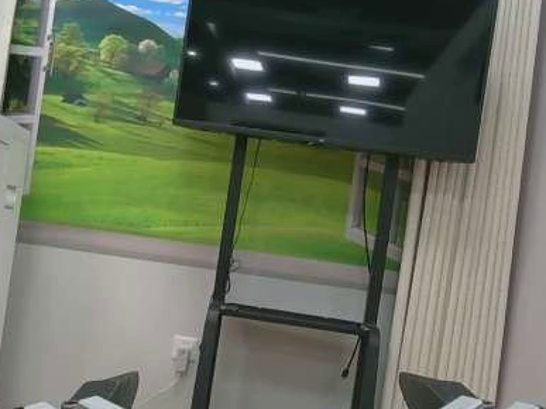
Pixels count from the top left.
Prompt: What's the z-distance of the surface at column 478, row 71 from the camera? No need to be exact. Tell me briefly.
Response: Roughly 1.8 m from the viewpoint.

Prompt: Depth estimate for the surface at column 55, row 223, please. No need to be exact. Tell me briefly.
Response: Roughly 2.0 m.

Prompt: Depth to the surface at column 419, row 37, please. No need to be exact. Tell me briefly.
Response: It's roughly 1.8 m from the lens.

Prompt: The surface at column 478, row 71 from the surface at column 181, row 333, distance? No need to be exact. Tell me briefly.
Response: It comes to 1.3 m.

